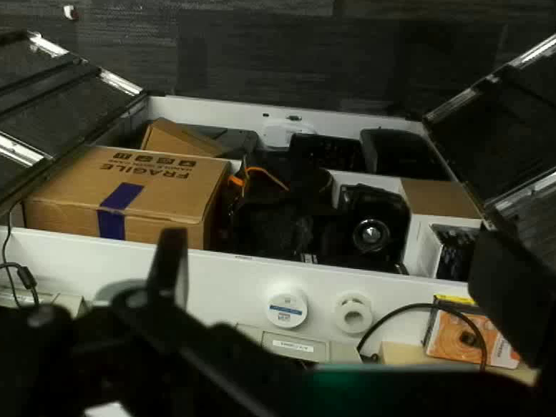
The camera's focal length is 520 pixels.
Please tell me the depth of the spot at column 368, row 61 as seen from the camera.
Options: 3.26 meters | 1.70 meters
1.70 meters

So how far is the spot at column 386, row 114 from the spot at column 534, row 40?
Options: 0.18 meters | 0.47 meters | 0.29 meters
0.47 meters

What's the depth of the spot at column 207, row 114 in this frame?
Options: 1.63 meters | 2.44 meters
1.63 meters

Checking: how far is the spot at column 374, row 139 from my camera right now?
Options: 1.46 meters | 0.87 meters
1.46 meters

